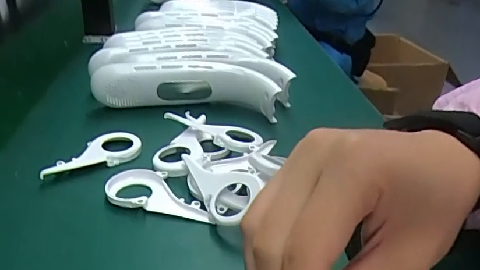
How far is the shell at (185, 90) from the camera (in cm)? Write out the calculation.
Opposite edges: (90, 77), (276, 96)
Physical size: about 20.9 cm
Size in the image = sqrt((276 - 90)^2 + (96 - 77)^2) = 187 px
Focal length: about 440 px
Distance = focal length * physical size / size in the image = 440 * 20.9 / 187 = 49.2 cm
